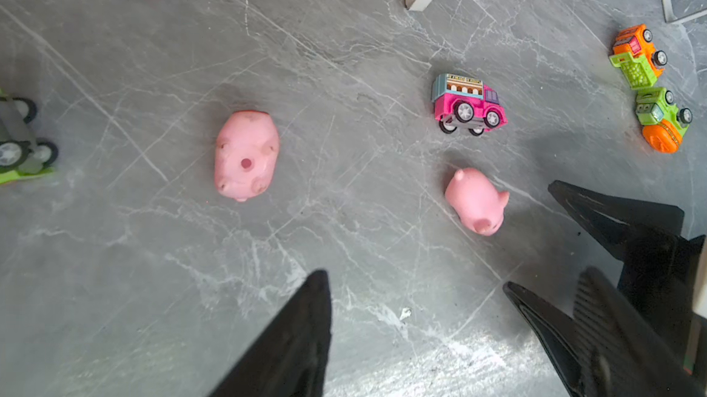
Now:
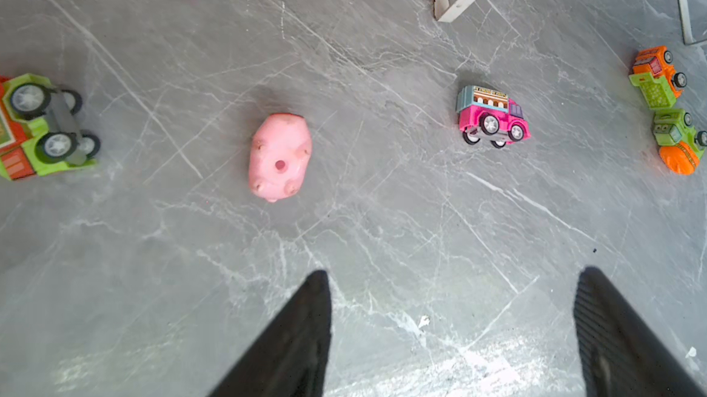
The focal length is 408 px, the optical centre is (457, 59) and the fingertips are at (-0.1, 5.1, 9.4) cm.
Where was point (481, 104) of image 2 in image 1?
[454, 92]
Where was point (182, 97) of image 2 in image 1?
[143, 99]
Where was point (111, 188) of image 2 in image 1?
[71, 196]
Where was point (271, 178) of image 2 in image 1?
[237, 177]
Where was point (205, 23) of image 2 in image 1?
[165, 23]
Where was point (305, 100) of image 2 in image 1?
[272, 97]
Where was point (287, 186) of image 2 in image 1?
[254, 185]
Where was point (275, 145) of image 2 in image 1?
[239, 143]
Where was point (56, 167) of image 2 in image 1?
[6, 177]
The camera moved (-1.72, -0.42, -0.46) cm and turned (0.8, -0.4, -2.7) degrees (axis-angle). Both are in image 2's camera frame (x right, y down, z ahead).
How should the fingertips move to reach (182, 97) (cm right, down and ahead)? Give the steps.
Match in image 1: (143, 99)
Lens distortion: small
Corrected for the turn = (143, 99) rotated by (-0.8, 0.4, 2.7) degrees = (145, 90)
Parallax in x = 145 - 182 = -37 px
Pixels from centre = 145 - 457 = -312 px
Depth = (focal length * move right - pixels from centre * move ahead) / parallax = (408 * (-1.72) - (-312) * (-0.46)) / (-37) = (-701.76 - 143.52) / (-37) = -845.28 / (-37) = 22.8 cm
Right of the camera = (x - centre x) * depth / focal length = (182 - 457) * 22.8 / 408 = -15.4 cm
Down from the camera = (y - centre y) * depth / focal length = (97 - 59) * 22.8 / 408 = 2.1 cm
Offset = (right, down, depth) - fingertips = (-15.4, 2.1, 22.8) - (-0.1, 5.1, 9.4) = (-15.3, -3.0, 13.4) cm
If I closed now, would that point be between the fingertips? no
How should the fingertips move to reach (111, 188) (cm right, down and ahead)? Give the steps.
Match in image 1: (71, 196)
Lens distortion: small
Corrected for the turn = (71, 196) rotated by (-0.8, 0.4, 2.7) degrees = (69, 183)
Parallax in x = 69 - 111 = -42 px
Pixels from centre = 69 - 457 = -388 px
Depth = (focal length * move right - pixels from centre * move ahead) / parallax = (408 * (-1.72) - (-388) * (-0.46)) / (-42) = (-701.76 - 178.48) / (-42) = -880.24 / (-42) = 21.0 cm
Right of the camera ~ -17.8 cm
Down from the camera ~ 6.2 cm
Offset = (right, down, depth) - fingertips = (-17.8, 6.2, 21.0) - (-0.1, 5.1, 9.4) = (-17.7, 1.1, 11.6) cm
If I closed now, would that point be between the fingertips? no
